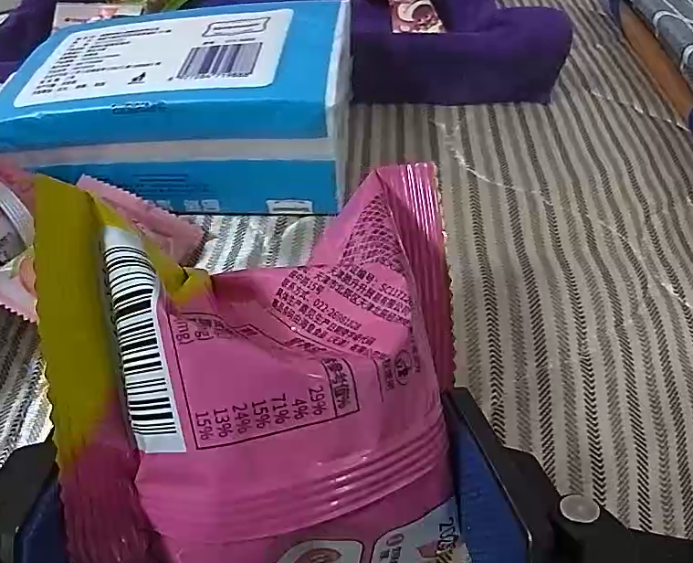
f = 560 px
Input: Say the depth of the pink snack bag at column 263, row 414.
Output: I'd say 3.2in.
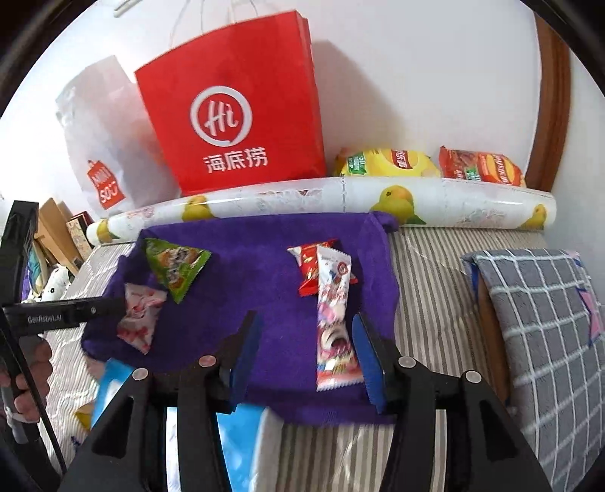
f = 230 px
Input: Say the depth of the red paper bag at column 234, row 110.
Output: I'd say 9.0in.
